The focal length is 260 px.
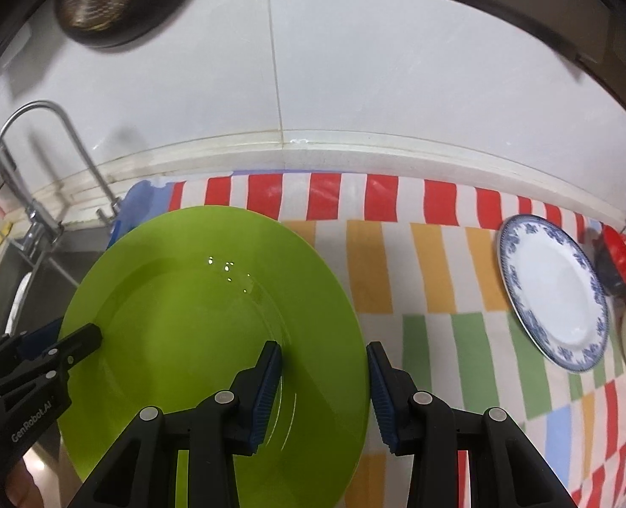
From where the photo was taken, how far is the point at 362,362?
100 mm

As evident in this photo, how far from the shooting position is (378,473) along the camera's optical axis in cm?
13.6

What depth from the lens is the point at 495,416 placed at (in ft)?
0.18

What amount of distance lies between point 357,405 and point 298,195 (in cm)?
24.2

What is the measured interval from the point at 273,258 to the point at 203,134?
0.859ft

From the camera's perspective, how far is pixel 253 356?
0.396 feet

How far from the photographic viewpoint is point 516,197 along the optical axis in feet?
0.90

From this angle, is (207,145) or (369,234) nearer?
(369,234)

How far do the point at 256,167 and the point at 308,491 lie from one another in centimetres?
32.8

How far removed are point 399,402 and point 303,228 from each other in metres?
0.22

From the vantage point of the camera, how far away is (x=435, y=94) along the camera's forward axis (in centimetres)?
22.8

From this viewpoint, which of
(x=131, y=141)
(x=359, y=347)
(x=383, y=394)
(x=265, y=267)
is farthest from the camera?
(x=131, y=141)

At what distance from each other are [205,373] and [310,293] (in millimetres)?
72

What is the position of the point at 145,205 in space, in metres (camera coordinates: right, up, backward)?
(-0.235, 0.073, -0.309)

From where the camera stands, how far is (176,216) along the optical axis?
0.501 ft

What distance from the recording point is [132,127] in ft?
0.91

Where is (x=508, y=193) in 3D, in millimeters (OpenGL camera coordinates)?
(262, 89, -276)

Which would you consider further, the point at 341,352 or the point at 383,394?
the point at 341,352

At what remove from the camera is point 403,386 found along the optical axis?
0.08 metres

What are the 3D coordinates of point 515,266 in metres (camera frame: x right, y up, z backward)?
(0.224, -0.008, -0.227)

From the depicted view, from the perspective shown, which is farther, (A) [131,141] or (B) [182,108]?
(A) [131,141]

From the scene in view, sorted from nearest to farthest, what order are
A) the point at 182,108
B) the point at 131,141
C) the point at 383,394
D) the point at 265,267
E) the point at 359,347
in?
the point at 383,394
the point at 359,347
the point at 265,267
the point at 182,108
the point at 131,141

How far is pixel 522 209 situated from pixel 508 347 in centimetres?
20.4
